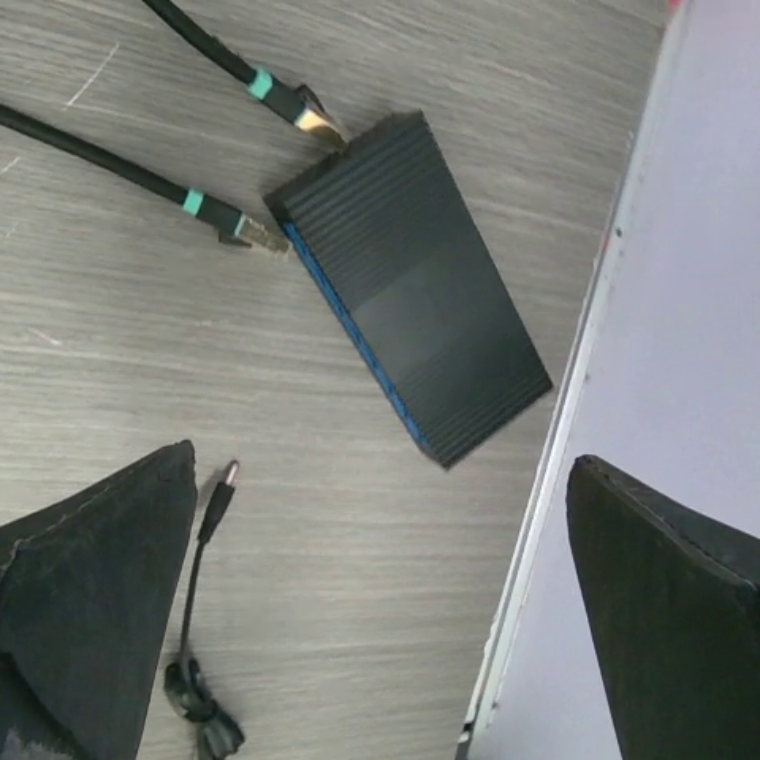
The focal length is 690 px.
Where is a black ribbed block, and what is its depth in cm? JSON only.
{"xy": [371, 214], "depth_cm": 26.9}
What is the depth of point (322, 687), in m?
0.355
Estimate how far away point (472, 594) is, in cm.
37.8
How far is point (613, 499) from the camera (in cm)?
11.4
